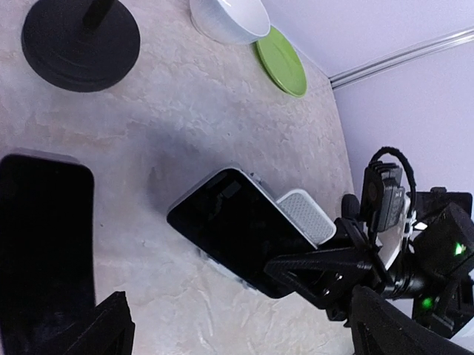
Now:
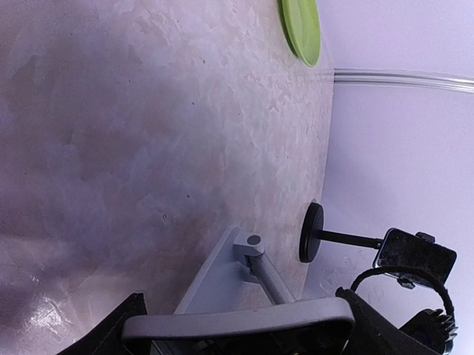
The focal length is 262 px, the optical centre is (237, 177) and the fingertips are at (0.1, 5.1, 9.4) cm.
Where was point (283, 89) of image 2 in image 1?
[286, 123]
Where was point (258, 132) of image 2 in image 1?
[278, 160]
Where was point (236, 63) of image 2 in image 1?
[247, 124]
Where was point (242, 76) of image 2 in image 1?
[254, 130]
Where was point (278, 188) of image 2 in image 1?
[306, 192]
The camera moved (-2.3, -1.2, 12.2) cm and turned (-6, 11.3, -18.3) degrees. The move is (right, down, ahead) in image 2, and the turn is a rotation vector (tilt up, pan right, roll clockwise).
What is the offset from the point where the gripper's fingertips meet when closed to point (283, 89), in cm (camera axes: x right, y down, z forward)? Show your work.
Match in image 1: (286, 123)
Lens distortion: small
With the camera's turn undone = (286, 123) rotated by (6, -11.3, 18.3) degrees = (254, 106)
Parallax in x = 254 − 283 = -29 px
Pixels from centre = 254 − 237 = 17 px
Depth = (focal length × move right − pixels from centre × move ahead) / parallax = (262 × (-2.3) − 17 × 12.2) / (-29) = (-602.6 − 207.4) / (-29) = -810 / (-29) = 27.9 cm
Right of the camera ≈ 5.1 cm
Down from the camera ≈ -9.9 cm
Offset = (right, down, depth) − fingertips = (5.1, -9.9, 27.9) − (0.1, 5.1, 9.4) = (5.0, -15.0, 18.5) cm
If I closed now, would that point be between the fingertips? no
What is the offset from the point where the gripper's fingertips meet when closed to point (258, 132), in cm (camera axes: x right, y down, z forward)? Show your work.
Match in image 1: (278, 160)
Lens distortion: small
With the camera's turn undone = (278, 160) rotated by (6, -11.3, 18.3) degrees = (235, 139)
Parallax in x = 235 − 258 = -23 px
Pixels from centre = 235 − 237 = -2 px
Depth = (focal length × move right − pixels from centre × move ahead) / parallax = (262 × (-2.3) − (-2) × 12.2) / (-23) = (-602.6 − (-24.4)) / (-23) = -578.2 / (-23) = 25.1 cm
Right of the camera = (x − centre x) × depth / focal length = (258 − 237) × 25.1 / 262 = 2.0 cm
Down from the camera = (y − centre y) × depth / focal length = (132 − 177) × 25.1 / 262 = -4.3 cm
Offset = (right, down, depth) − fingertips = (2.0, -4.3, 25.1) − (0.1, 5.1, 9.4) = (1.9, -9.4, 15.7) cm
If I closed now, would that point be between the fingertips? no
